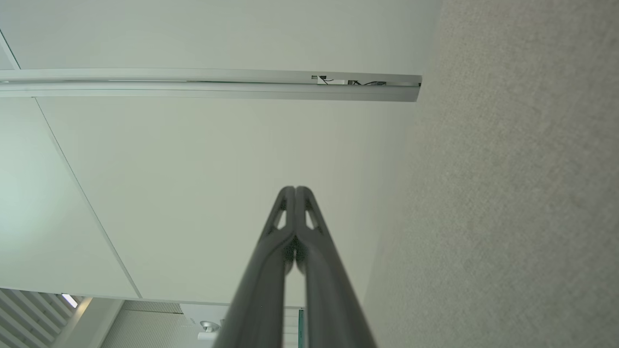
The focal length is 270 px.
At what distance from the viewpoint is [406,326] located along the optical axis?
0.357m

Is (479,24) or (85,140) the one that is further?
(85,140)

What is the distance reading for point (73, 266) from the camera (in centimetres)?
111.4

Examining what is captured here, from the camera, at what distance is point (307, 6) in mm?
574

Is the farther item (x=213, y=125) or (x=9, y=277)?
(x=9, y=277)

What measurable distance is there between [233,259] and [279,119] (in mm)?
647

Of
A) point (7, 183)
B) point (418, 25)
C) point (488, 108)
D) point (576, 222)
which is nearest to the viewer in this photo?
point (576, 222)

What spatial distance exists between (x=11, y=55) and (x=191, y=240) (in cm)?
75.3

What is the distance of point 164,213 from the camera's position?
0.928m

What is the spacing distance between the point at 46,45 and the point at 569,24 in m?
0.954

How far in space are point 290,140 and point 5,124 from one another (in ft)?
2.849

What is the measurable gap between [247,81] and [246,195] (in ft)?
1.213

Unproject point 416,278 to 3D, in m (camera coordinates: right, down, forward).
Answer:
(0.133, 0.130, 0.334)

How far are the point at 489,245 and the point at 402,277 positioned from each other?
197 mm

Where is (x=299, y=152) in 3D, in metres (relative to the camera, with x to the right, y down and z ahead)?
(-0.029, -0.064, 0.774)

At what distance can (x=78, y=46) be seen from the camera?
2.026 ft

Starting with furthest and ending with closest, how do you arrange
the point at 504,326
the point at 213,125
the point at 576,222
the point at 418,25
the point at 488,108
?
the point at 213,125
the point at 418,25
the point at 488,108
the point at 504,326
the point at 576,222

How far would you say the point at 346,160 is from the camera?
78.7 centimetres

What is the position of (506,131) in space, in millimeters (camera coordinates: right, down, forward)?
(143, -31, 197)

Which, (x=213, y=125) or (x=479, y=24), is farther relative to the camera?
(x=213, y=125)

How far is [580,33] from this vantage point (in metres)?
0.142

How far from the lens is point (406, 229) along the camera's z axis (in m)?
0.382

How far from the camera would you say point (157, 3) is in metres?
0.568
